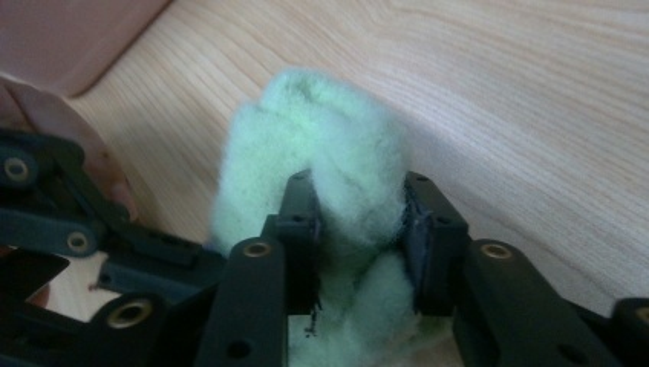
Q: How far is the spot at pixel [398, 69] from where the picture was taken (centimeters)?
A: Around 14.3 cm.
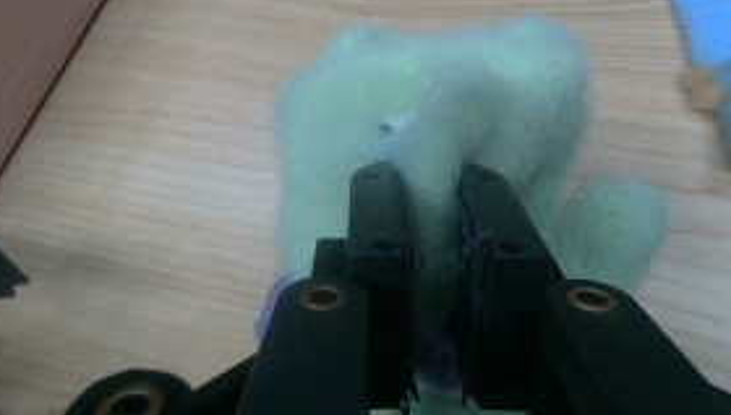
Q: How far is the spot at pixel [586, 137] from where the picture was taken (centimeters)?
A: Around 20.4 cm.
